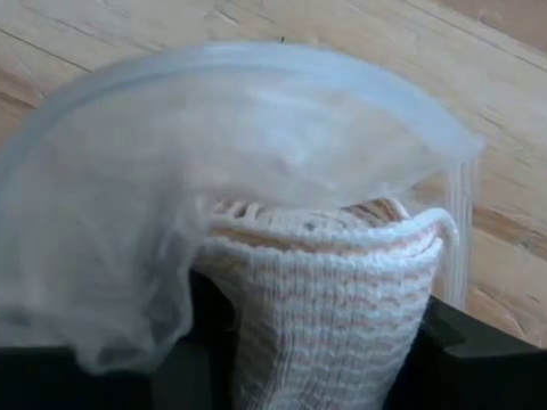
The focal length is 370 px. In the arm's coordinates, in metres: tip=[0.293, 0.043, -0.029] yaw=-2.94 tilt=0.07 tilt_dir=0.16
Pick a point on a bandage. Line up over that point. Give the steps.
Bandage: pixel (333, 298)
Spot straight below the gripper: (299, 269)
Gap right in the picture ≈ 0.005 m
Gap up in the picture ≈ 0.018 m, ignoring height (the point only appears below the landing spot because of the viewpoint)
Picture right, in the arm's axes = (cos(yaw), sin(yaw)) = (cos(-2.94), sin(-2.94)) = (-0.980, -0.200)
Picture up, in the arm's axes = (-sin(yaw), cos(yaw)) = (0.200, -0.980)
Move = gap right × picture right + gap up × picture up = 0.005 × (-0.980, -0.200) + 0.018 × (0.200, -0.980) = (-0.001, -0.019) m
Goal = tip + move = (0.293, 0.043) + (-0.001, -0.019) = (0.292, 0.024) m
Distance to move = √((-0.001)² + (-0.019)²) = 0.019 m
Lined up to begin with (within 0.02 m)? 0.019 < 0.02, so yes
